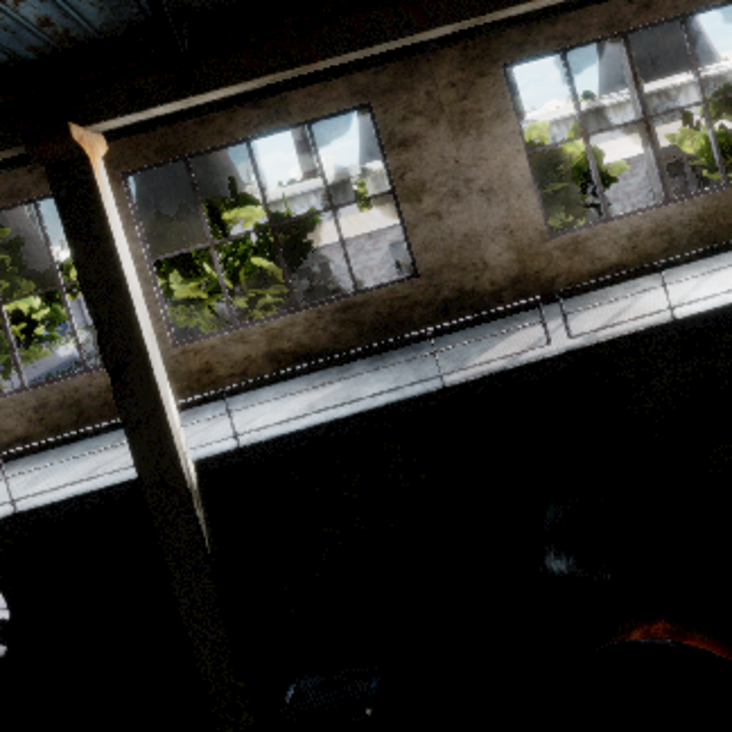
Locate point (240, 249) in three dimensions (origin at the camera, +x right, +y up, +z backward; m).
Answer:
(-4.43, 4.16, -24.96)

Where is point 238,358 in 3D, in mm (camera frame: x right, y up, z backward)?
(-1866, 165, -10565)

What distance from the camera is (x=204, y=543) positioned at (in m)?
7.89

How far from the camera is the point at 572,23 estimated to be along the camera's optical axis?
995 centimetres

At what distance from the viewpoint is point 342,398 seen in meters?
9.00

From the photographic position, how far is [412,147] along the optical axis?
399 inches

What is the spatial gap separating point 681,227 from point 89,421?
911cm

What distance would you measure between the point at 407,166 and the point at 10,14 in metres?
5.53

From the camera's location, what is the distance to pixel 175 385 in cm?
1056

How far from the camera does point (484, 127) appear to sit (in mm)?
10163

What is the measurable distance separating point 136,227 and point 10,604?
18.8 ft

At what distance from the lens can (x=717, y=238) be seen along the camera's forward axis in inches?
427

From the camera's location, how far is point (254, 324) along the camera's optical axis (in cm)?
1054

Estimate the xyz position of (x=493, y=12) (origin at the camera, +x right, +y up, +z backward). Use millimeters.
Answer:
(1314, 3608, -6944)

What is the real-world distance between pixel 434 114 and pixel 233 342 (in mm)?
4410

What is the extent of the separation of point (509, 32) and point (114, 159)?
5.98 metres

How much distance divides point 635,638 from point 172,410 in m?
4.93

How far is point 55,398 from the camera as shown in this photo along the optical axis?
10445mm
